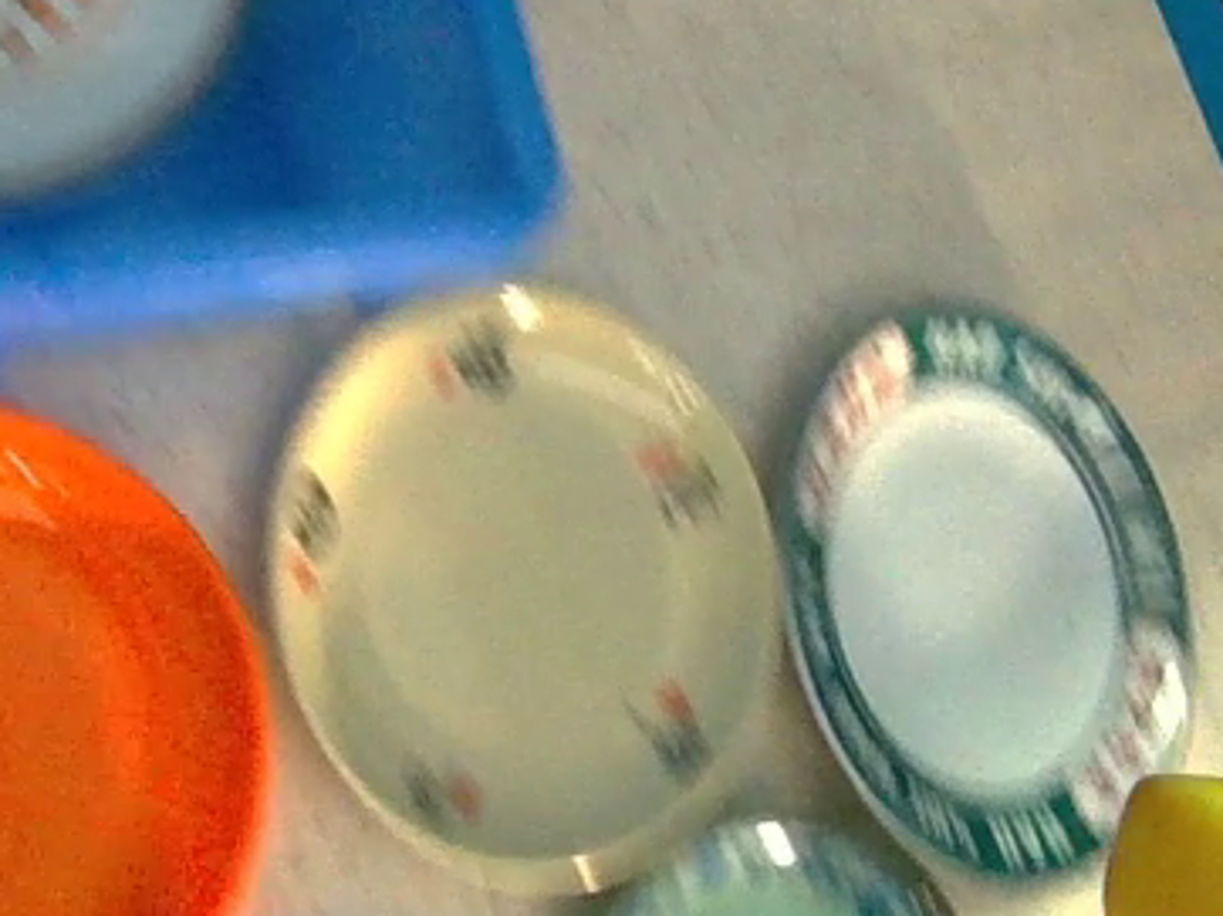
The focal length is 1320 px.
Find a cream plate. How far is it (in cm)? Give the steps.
Pixel: (521, 532)
Endpoints: (432, 306), (622, 877)
Apparent size = sqrt((622 - 432)^2 + (877 - 306)^2) = 602 px
Real size ≈ 16.0 cm
Distance = focal length * real size / apparent size = 1320 * 16.0 / 602 = 35.1 cm
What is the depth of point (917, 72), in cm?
48.2
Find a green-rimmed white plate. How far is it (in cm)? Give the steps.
Pixel: (984, 579)
Endpoints: (962, 310), (1012, 876)
Apparent size = sqrt((1012 - 962)^2 + (876 - 310)^2) = 568 px
Real size ≈ 17.8 cm
Distance = focal length * real size / apparent size = 1320 * 17.8 / 568 = 41.4 cm
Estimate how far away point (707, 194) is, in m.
0.421
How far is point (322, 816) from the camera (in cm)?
31.7
